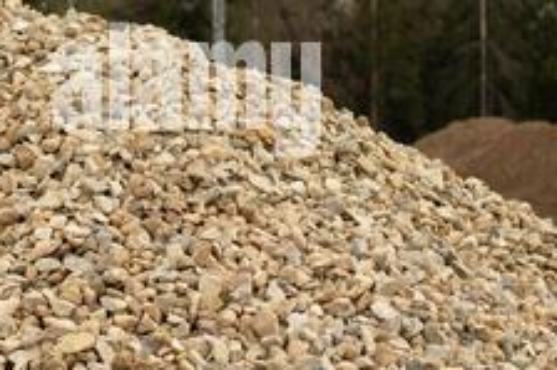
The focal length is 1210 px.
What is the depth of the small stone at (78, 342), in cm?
529.7
